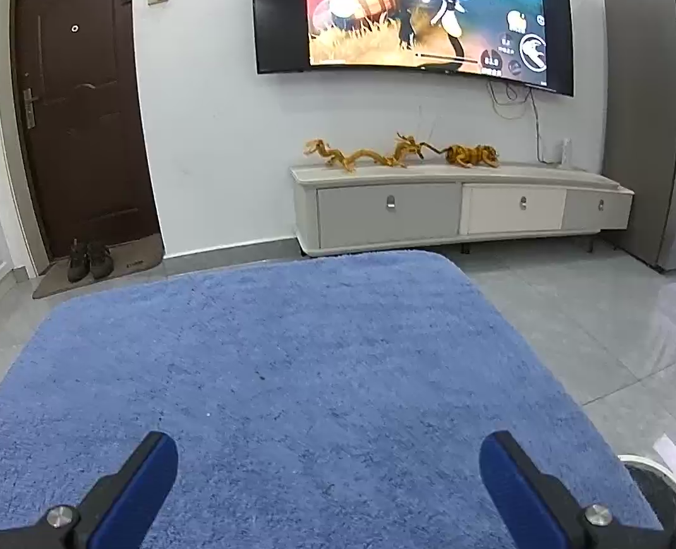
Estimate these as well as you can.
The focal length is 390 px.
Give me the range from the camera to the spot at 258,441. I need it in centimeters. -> about 25.7 cm
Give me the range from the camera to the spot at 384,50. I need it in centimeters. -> about 138.2 cm
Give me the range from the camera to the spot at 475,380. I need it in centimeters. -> about 30.5 cm
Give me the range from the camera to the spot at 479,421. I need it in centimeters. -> about 26.3 cm
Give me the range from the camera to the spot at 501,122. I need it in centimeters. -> about 168.8 cm
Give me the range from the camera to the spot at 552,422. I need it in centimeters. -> about 25.3 cm
